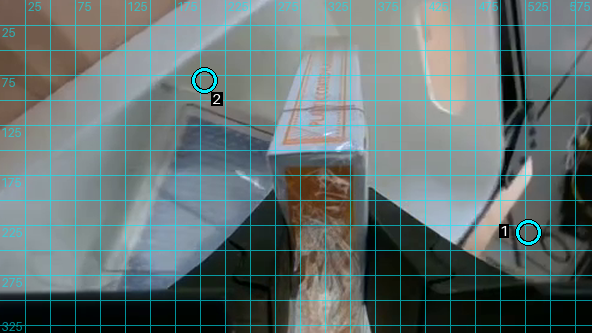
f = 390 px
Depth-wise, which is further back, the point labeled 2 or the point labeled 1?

the point labeled 1

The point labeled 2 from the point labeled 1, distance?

4.16 m

